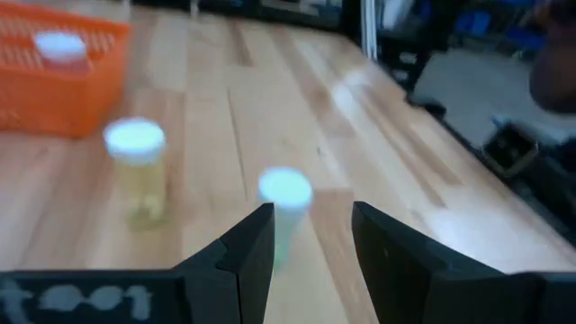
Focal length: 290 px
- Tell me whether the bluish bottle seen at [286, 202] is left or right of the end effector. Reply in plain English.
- With the gripper as reference, the bluish bottle seen at [286, 202] sits to the left.
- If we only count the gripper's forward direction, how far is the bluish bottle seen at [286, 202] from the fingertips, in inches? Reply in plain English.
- Projected onto the approach axis, the distance from the fingertips to the bluish bottle seen at [286, 202] comes to 0.9 in.
